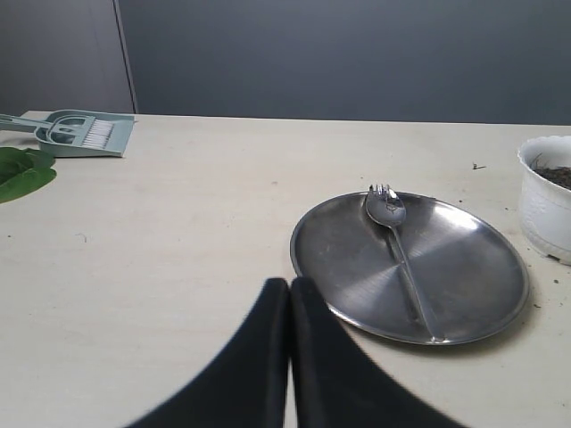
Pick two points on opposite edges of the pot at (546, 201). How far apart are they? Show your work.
Physical size ≈ 11.7 cm
Edges: (544, 136), (544, 254)
Size in pixels = 254 - 136 = 118 px
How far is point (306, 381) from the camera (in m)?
0.073
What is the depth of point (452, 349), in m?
0.328
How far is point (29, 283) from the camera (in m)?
0.378
